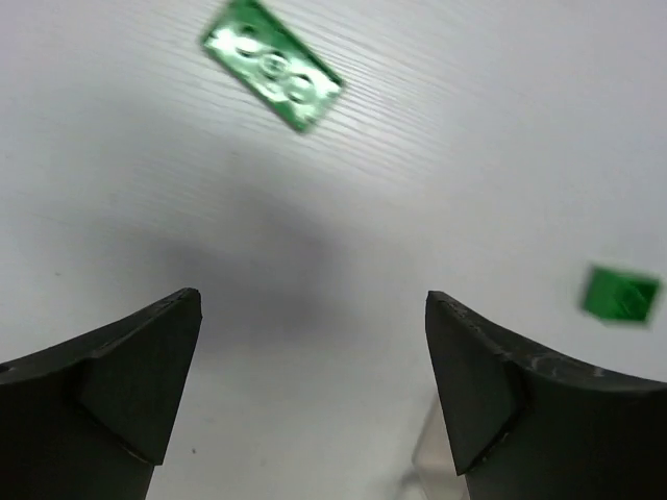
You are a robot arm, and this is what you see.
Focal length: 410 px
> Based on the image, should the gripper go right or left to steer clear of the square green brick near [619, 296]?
left
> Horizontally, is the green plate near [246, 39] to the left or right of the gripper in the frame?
left
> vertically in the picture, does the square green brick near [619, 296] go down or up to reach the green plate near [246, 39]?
up
